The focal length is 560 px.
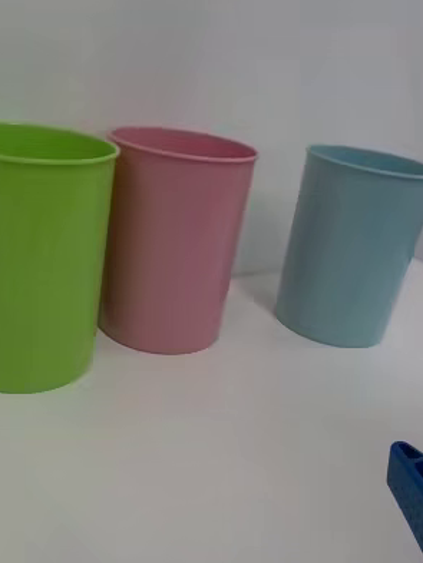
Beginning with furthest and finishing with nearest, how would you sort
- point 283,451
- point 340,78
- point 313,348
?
point 340,78 → point 313,348 → point 283,451

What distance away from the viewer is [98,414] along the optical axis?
1.673 feet

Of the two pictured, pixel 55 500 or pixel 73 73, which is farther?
pixel 73 73

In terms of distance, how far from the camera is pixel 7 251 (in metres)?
0.459

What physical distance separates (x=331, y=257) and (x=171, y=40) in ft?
1.012

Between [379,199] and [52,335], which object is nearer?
[52,335]

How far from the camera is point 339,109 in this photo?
2.822ft

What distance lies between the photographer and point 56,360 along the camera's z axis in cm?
52.2

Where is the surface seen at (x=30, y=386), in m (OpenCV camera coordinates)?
(-0.169, 0.098, 0.516)

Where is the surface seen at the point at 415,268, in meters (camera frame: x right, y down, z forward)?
(0.368, -0.022, 1.039)

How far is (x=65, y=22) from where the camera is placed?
1.846 ft

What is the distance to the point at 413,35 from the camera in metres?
0.894

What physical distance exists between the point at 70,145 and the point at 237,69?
0.852 ft

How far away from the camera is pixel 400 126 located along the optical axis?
97.3 cm

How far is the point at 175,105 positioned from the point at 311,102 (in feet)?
0.771

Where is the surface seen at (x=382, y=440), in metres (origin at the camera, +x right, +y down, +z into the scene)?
(0.163, 0.153, 0.541)

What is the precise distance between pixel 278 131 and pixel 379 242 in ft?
0.784

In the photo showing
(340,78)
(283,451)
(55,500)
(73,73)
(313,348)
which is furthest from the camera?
(340,78)

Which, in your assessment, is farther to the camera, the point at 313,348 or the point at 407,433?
the point at 313,348

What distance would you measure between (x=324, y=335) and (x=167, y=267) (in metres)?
0.238

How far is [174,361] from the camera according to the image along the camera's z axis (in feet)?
2.027

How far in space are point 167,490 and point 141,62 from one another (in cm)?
45.5

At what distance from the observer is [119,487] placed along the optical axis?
0.427m
